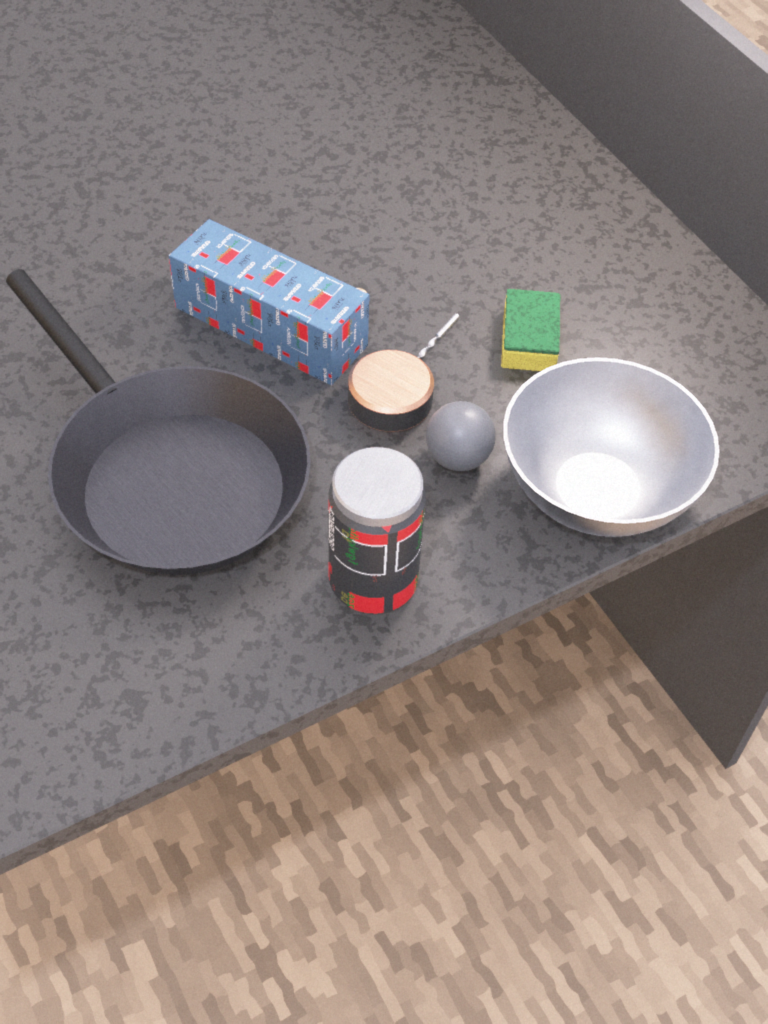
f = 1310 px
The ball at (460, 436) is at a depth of 1.22 meters.
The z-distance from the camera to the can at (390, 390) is 1.29 meters.
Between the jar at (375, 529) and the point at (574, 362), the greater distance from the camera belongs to the point at (574, 362).
